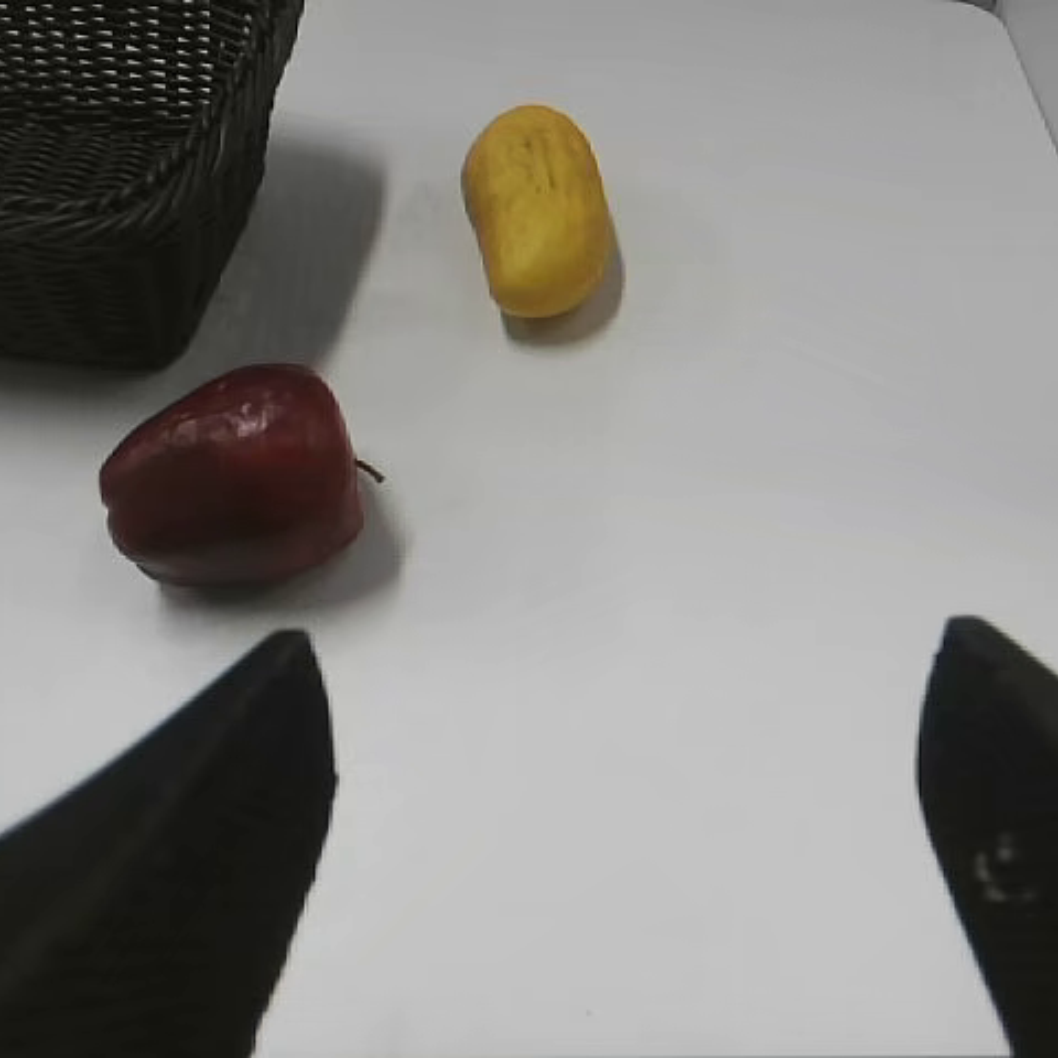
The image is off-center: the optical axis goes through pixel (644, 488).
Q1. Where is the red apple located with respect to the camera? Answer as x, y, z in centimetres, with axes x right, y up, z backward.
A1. (-12.6, 0.5, -33.1)

